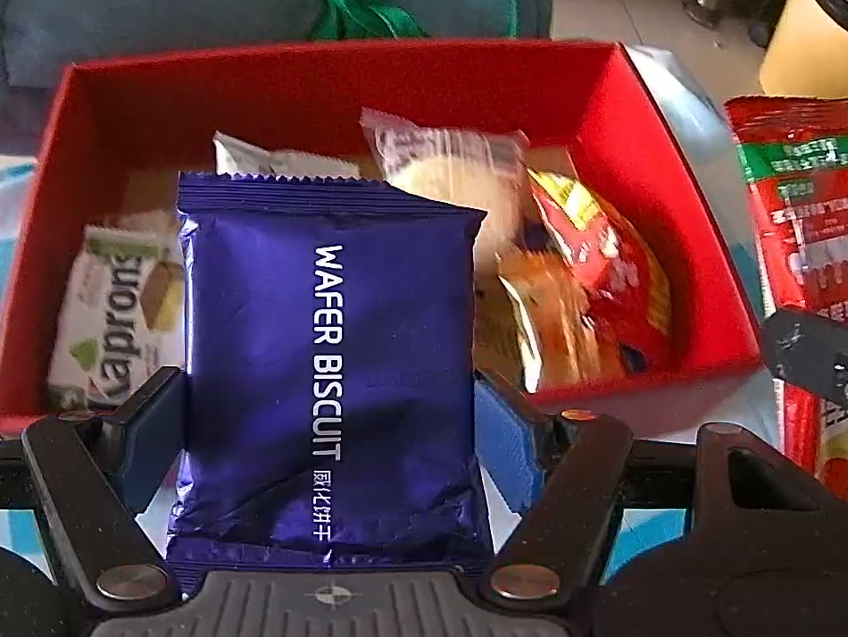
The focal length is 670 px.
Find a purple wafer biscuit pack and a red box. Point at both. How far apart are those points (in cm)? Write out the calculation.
Purple wafer biscuit pack: at (326, 295), depth ≈ 14.8 cm
Red box: at (128, 121), depth ≈ 32.7 cm
Gap across the image ≈ 12.5 cm
Depth gap = 32.7 - 14.8 = 17.9 cm
Distance = √(gap across the image² + depth gap²) = √(12.5² + 17.9²) = 21.8 cm
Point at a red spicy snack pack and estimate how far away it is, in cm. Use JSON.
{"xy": [817, 222], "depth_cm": 14.3}
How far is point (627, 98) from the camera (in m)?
0.31
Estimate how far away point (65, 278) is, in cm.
26.8
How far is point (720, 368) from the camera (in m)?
0.21
